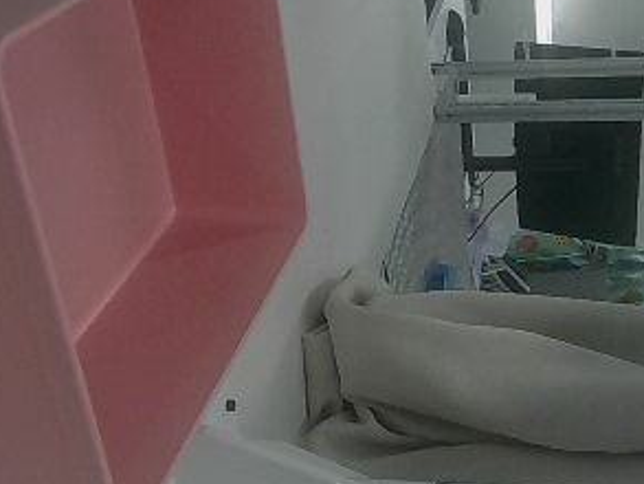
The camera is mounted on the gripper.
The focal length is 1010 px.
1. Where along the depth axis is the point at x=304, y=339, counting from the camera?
42.5 in.
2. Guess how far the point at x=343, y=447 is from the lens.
41.7 in.
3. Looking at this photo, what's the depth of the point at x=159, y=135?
28.7 in.
